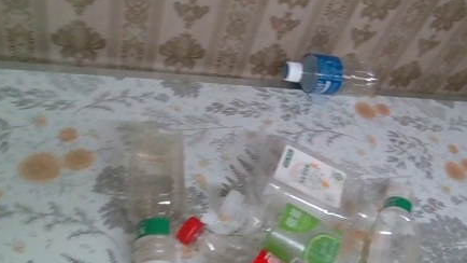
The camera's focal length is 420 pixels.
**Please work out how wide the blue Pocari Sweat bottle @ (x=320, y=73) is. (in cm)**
Measured across, the blue Pocari Sweat bottle @ (x=320, y=73) comes to 6.2 cm.

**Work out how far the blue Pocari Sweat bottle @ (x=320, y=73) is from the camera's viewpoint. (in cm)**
The z-distance from the camera to the blue Pocari Sweat bottle @ (x=320, y=73) is 65.6 cm.

